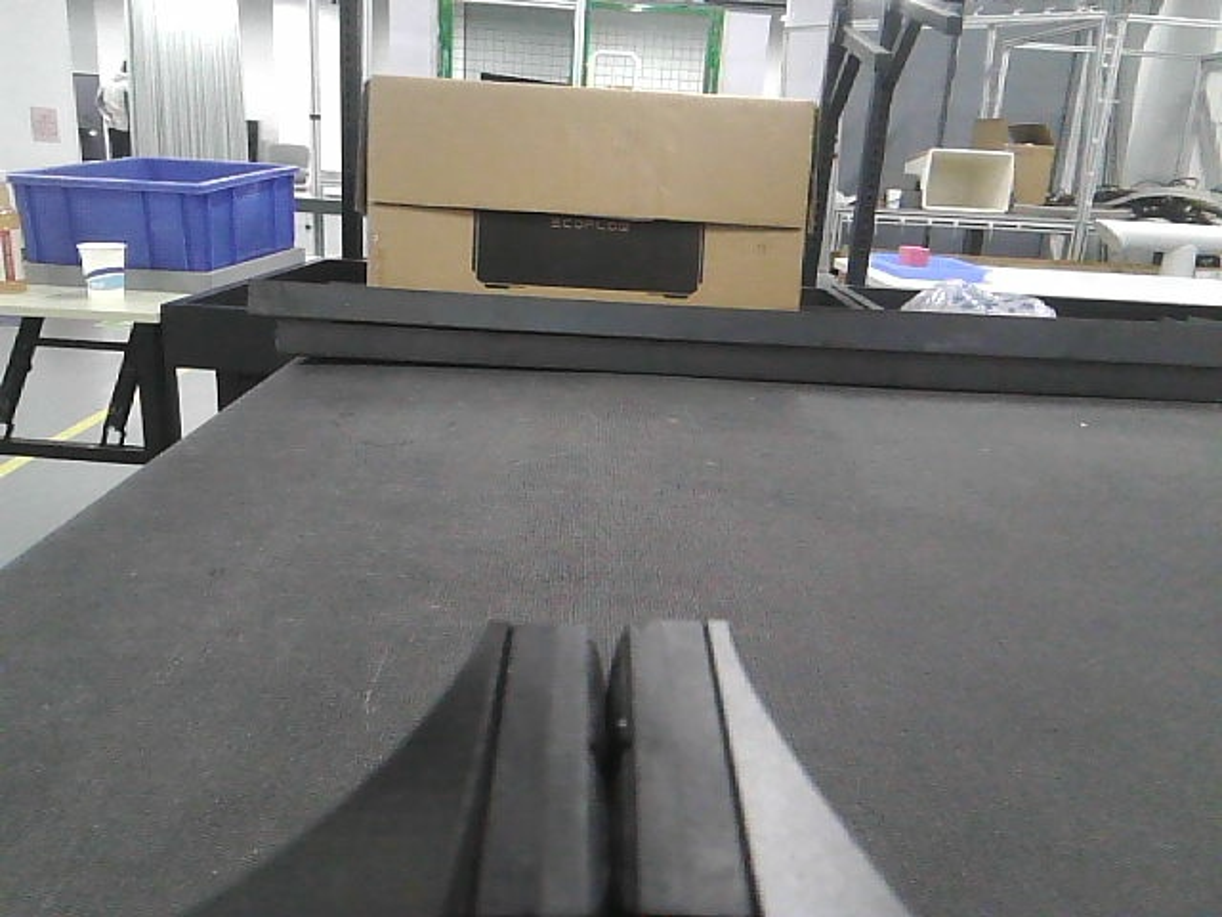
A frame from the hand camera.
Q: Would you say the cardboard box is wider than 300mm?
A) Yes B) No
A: B) No
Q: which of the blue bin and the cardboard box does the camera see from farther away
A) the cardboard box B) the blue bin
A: B) the blue bin
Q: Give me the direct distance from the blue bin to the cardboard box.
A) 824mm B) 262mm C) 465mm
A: A) 824mm
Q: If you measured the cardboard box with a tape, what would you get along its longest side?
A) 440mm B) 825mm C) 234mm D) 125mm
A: A) 440mm
